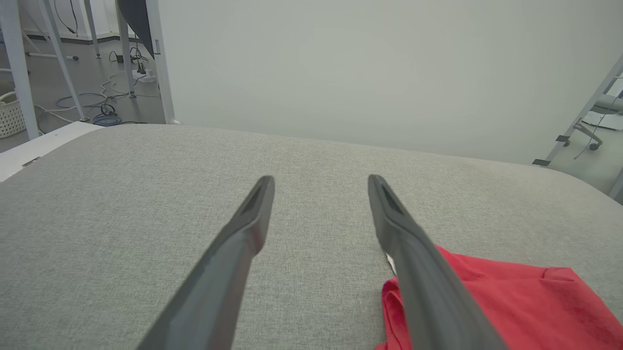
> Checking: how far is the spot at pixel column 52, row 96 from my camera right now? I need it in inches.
52.1in
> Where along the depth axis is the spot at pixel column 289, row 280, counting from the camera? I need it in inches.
8.4in
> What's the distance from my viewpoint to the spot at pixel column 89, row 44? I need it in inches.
85.3in
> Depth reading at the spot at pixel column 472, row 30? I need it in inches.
21.8in
